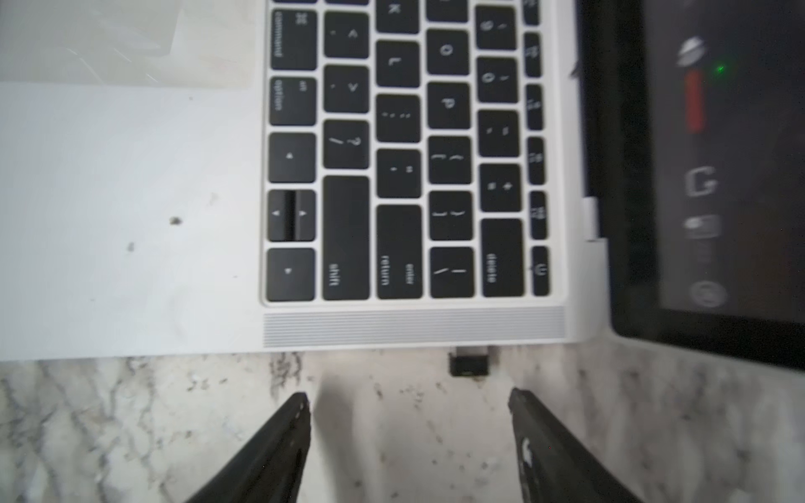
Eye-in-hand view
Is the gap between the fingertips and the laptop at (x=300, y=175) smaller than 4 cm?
No
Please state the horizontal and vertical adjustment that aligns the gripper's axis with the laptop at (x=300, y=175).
Left 3.7 cm, up 6.6 cm
